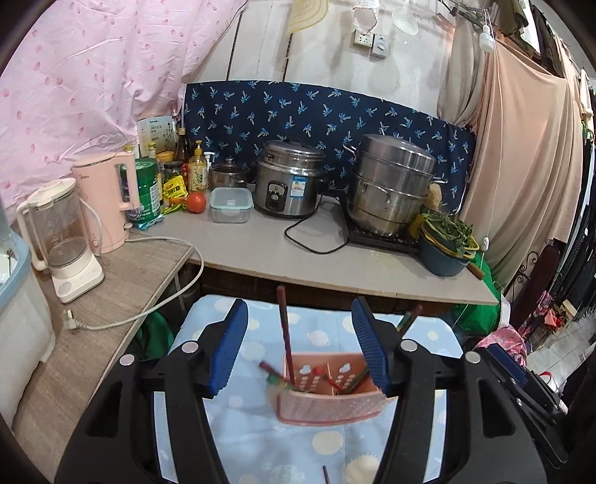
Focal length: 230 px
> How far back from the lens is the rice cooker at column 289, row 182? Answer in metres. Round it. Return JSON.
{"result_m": 0.76}
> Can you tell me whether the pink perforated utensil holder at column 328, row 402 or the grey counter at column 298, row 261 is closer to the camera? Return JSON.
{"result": "pink perforated utensil holder"}
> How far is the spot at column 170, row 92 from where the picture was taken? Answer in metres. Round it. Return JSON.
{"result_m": 0.72}
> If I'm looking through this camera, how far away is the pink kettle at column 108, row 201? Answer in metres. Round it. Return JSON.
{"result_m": 0.42}
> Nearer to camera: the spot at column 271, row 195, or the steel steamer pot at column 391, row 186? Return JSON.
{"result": "steel steamer pot at column 391, row 186"}
